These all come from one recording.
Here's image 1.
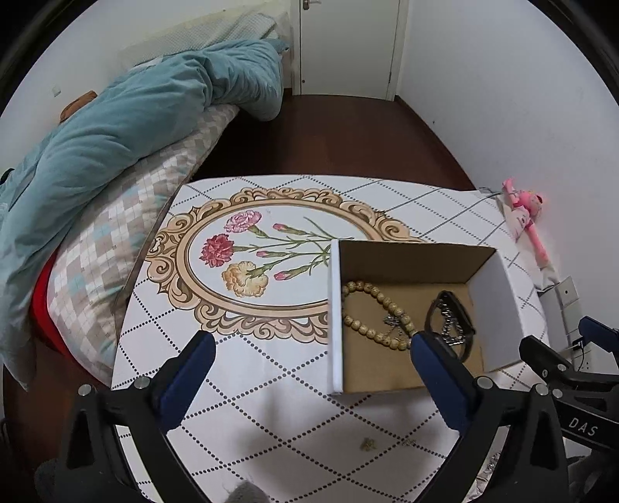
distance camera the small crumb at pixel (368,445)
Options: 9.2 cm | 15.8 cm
15.8 cm
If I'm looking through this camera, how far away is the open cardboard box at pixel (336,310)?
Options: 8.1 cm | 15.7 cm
15.7 cm
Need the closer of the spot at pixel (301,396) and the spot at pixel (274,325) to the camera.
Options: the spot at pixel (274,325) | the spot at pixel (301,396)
the spot at pixel (301,396)
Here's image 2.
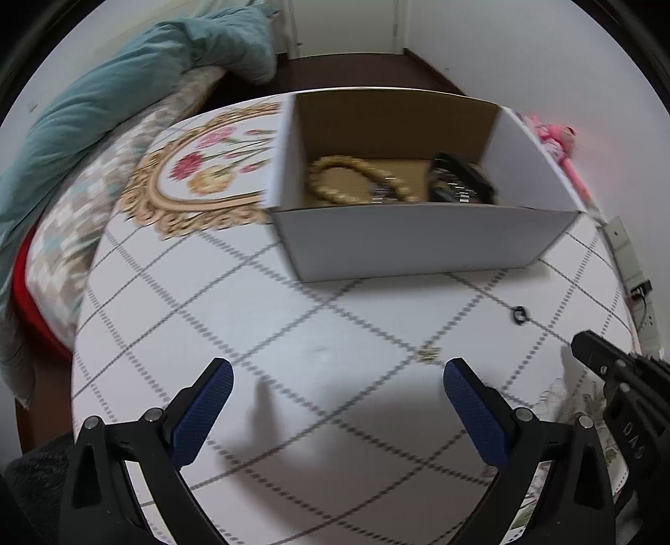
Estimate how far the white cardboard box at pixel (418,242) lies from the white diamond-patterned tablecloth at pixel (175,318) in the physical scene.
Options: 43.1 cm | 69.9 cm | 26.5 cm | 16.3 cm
16.3 cm
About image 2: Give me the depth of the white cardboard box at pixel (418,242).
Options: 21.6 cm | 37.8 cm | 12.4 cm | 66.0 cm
12.4 cm
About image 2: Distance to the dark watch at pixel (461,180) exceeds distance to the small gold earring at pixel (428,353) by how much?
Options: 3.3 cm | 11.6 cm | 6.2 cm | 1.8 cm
3.3 cm
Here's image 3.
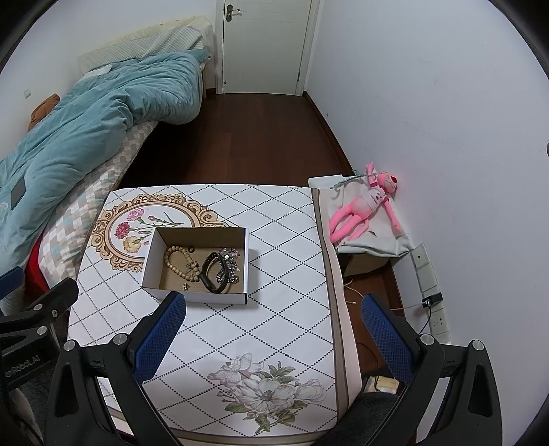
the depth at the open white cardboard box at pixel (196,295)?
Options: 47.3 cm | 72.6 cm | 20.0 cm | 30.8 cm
30.8 cm
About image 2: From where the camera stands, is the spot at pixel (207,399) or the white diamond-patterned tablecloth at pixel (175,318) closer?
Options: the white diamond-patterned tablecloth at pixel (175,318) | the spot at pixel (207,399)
the spot at pixel (207,399)
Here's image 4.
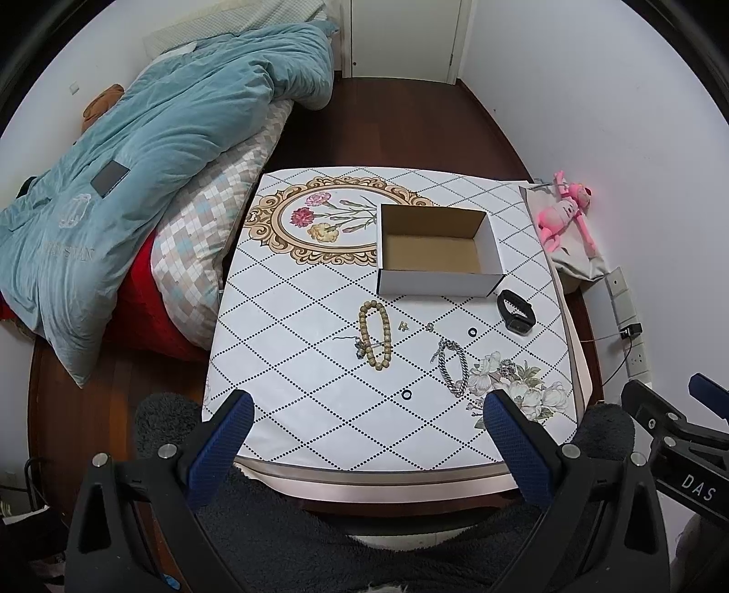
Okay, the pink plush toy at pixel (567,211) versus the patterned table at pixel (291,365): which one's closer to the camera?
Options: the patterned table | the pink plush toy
the patterned table
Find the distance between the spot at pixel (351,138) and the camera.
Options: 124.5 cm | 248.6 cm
124.5 cm
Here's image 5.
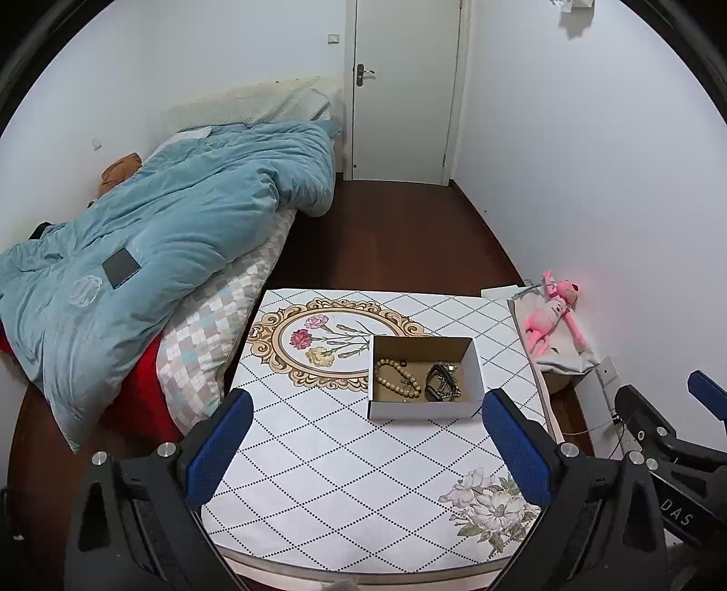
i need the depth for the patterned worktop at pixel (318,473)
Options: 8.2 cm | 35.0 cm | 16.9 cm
35.0 cm
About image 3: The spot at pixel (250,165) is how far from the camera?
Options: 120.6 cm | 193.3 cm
120.6 cm
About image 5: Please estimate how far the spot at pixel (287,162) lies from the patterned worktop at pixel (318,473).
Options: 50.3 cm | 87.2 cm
87.2 cm
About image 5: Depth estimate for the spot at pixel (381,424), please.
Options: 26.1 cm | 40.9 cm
40.9 cm
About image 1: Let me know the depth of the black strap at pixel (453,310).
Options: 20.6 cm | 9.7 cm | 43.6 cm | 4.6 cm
20.6 cm
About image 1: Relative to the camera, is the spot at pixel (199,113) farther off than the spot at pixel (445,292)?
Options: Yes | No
Yes
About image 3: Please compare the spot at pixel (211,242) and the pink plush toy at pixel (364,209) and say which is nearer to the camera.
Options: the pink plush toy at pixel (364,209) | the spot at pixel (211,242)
the spot at pixel (211,242)
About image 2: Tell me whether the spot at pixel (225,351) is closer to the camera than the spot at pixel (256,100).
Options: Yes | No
Yes
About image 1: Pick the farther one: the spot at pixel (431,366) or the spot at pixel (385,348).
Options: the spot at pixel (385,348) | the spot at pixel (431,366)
the spot at pixel (385,348)
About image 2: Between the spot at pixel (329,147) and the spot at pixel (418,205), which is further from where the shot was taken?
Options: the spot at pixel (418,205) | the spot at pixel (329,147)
the spot at pixel (329,147)
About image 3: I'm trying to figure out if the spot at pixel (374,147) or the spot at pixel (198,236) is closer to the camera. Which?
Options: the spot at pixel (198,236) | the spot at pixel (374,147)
the spot at pixel (198,236)
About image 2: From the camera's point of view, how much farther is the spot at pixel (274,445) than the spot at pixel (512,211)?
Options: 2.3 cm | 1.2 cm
2.3 cm
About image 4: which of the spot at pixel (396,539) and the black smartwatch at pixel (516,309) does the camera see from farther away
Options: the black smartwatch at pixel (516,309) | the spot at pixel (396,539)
the black smartwatch at pixel (516,309)
